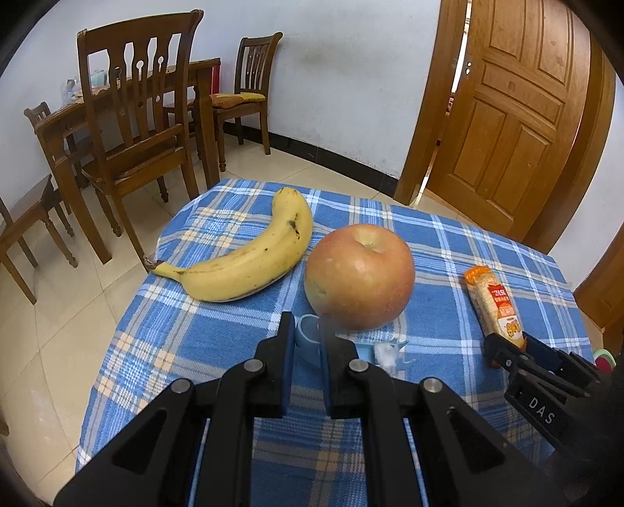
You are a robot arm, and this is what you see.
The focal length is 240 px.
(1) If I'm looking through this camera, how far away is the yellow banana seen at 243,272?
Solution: Somewhere near 15.0 cm.
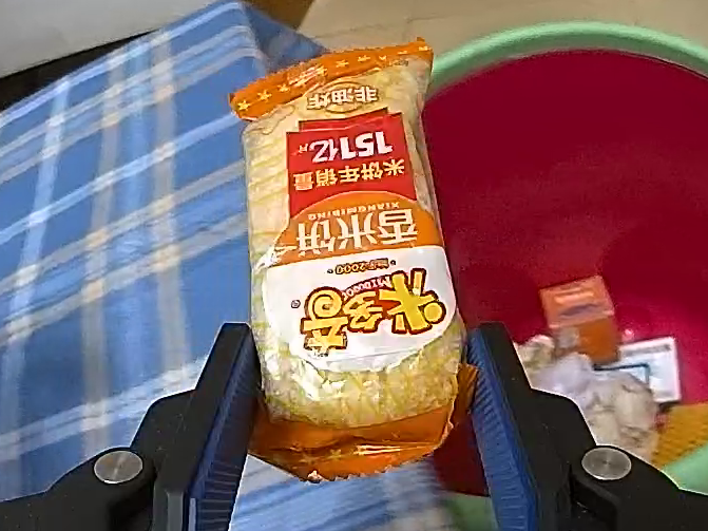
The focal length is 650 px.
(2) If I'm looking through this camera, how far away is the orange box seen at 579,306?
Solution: Somewhere near 41.7 cm.
